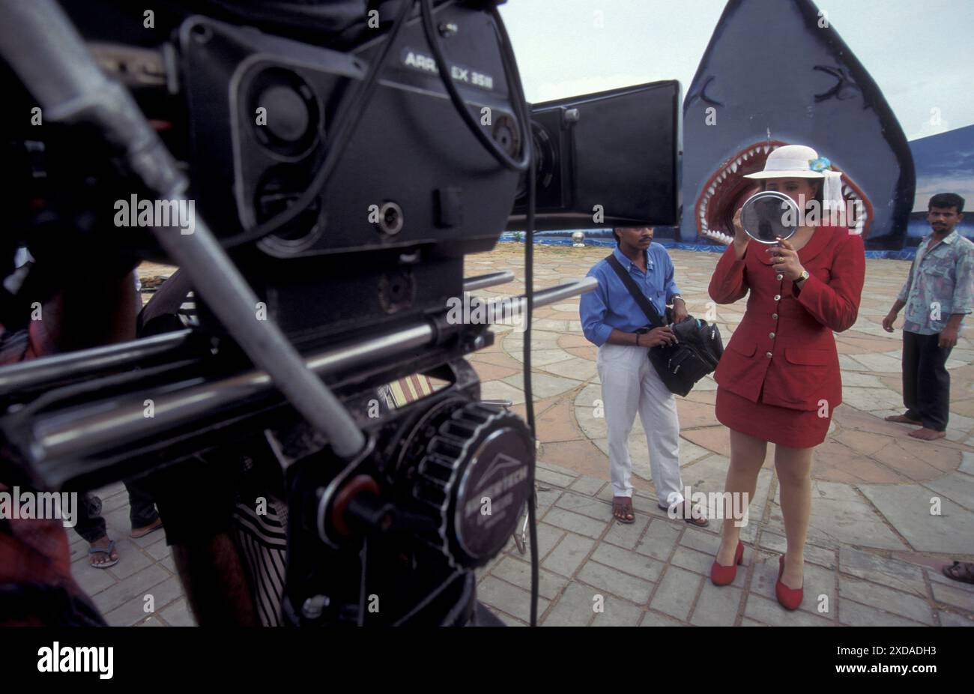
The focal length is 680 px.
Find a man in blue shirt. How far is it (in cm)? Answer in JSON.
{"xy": [635, 367], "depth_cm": 327.8}
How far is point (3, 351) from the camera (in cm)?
159.9
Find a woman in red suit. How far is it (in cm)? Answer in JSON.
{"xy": [783, 356], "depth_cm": 259.2}
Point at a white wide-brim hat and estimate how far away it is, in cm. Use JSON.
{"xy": [790, 164], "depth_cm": 252.6}
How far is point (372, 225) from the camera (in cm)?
114.8
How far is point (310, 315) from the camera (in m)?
1.18
